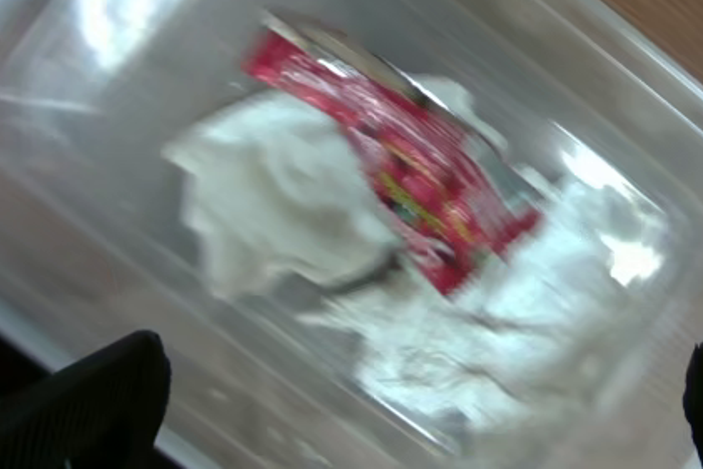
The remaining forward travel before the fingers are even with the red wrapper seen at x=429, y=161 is 5.3 inches.
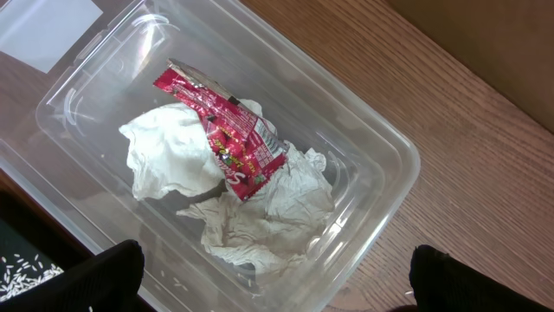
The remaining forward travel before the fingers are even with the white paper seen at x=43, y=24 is 7.7 inches.
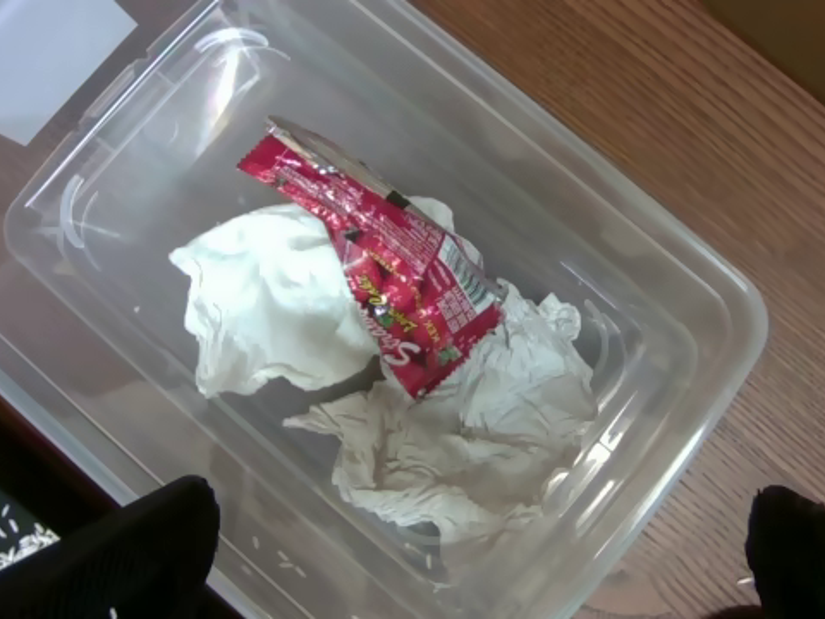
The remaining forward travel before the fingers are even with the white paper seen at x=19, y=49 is 7.7 inches.
